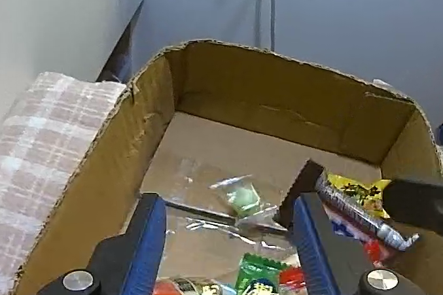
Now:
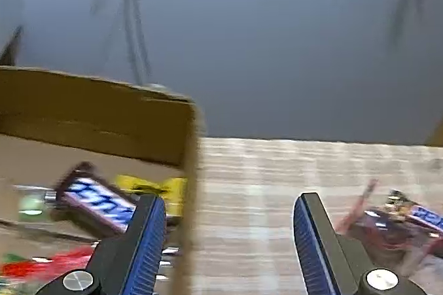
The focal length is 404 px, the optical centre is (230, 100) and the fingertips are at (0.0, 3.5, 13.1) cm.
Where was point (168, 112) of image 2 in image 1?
[387, 110]
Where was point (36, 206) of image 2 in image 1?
[251, 198]
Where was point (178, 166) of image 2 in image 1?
[379, 166]
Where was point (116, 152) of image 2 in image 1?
[316, 144]
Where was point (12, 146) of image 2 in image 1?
[198, 127]
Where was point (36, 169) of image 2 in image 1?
[234, 157]
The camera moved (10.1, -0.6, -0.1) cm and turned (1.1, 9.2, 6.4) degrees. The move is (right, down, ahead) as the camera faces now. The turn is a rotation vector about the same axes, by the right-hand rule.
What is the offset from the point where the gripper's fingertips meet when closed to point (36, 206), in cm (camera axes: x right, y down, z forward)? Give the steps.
Match in image 1: (251, 198)
Lens distortion: too large to triangulate
Depth by eye ≈ 21.9 cm
Right of the camera ≈ -11.8 cm
Down from the camera ≈ 6.4 cm
Offset = (right, down, depth) - fingertips = (-11.8, 6.4, 21.9) - (0.0, 3.5, 13.1) = (-11.8, 2.9, 8.8) cm
Between the fingers? no
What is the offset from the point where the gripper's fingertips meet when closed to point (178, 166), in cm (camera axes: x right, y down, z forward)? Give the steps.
Match in image 1: (379, 166)
Lens distortion: significant, but it mostly cancels in the depth
Without the rotation = (379, 166) rotated by (-1.1, -9.2, -6.4) degrees = (316, 158)
Shift in x = 316 - 178 = 138 px
Pixels from centre = 316 - 230 = 86 px
Depth = (focal length × move right - pixels from centre × move ahead) / shift = (404 × 10.1 - 86 × (-0.1)) / 138 = (4080.4 - (-8.6)) / 138 = 4089 / 138 = 29.6 cm
Right of the camera = (x - centre x) × depth / focal length = (178 - 230) × 29.6 / 404 = -3.8 cm
Down from the camera = (y - centre y) × depth / focal length = (166 - 100) × 29.6 / 404 = 4.8 cm
Offset = (right, down, depth) - fingertips = (-3.8, 4.8, 29.6) - (0.0, 3.5, 13.1) = (-3.8, 1.3, 16.5) cm
Between the fingers? no
